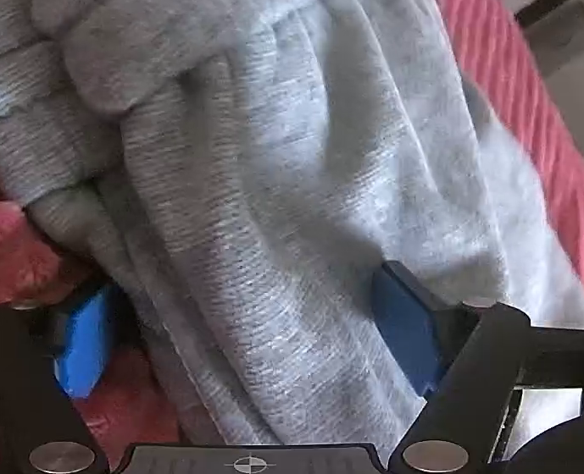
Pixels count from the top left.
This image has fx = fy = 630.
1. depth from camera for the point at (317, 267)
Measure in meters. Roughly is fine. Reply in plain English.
The point at (317, 267) lies at roughly 0.14m from the camera.
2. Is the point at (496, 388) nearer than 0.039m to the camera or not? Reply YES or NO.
NO.
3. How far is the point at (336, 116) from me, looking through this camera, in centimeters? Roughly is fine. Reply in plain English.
From the lens, the point at (336, 116) is about 15cm away.
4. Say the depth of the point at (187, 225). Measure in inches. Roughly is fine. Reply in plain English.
The camera is separated from the point at (187, 225) by 5in.
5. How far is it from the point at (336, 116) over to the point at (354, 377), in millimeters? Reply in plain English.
Between the point at (336, 116) and the point at (354, 377), the distance is 62mm.
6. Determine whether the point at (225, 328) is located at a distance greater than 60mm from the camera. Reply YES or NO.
YES.
